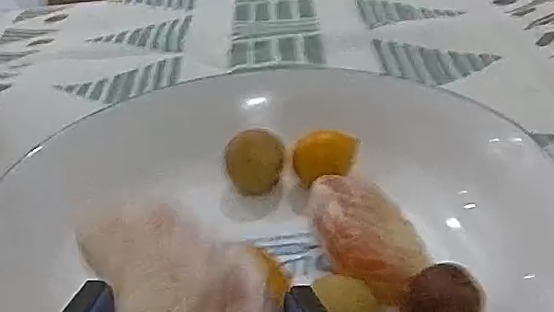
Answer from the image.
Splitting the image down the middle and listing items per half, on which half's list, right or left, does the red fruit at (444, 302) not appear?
left
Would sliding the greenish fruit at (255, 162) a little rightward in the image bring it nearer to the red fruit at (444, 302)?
yes
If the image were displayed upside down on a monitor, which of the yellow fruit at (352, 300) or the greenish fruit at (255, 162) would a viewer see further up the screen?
the yellow fruit
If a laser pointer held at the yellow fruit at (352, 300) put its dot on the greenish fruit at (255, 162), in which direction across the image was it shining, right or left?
left
